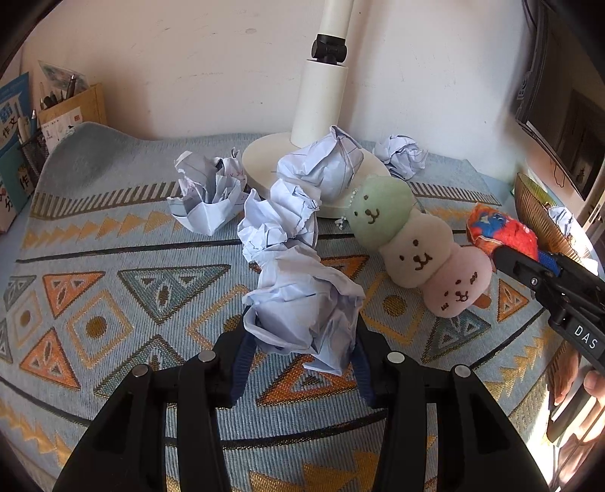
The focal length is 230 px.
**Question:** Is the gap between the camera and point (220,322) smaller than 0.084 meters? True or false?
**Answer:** false

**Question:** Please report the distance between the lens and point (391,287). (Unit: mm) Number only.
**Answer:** 151

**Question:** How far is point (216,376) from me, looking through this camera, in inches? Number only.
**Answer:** 2.7

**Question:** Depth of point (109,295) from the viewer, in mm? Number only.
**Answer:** 115

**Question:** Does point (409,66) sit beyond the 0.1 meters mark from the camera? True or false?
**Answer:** true

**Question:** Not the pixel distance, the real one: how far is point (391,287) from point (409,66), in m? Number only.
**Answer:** 0.318

